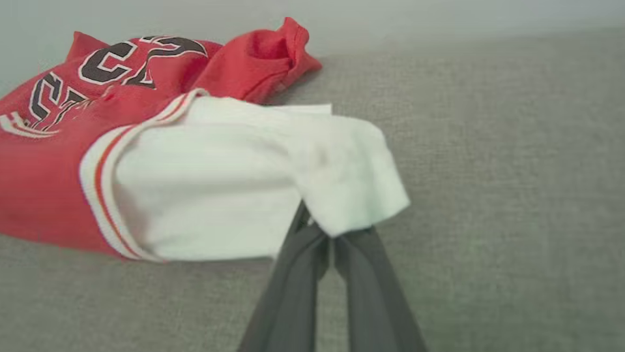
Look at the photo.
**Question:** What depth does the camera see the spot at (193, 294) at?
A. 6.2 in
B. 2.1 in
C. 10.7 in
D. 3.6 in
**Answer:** A. 6.2 in

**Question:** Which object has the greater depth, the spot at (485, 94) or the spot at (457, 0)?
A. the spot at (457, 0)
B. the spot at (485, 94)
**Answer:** A. the spot at (457, 0)

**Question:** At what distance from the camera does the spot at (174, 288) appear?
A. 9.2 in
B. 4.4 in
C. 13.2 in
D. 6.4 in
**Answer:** D. 6.4 in

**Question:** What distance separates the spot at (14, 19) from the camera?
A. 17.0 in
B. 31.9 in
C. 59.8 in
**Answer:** A. 17.0 in

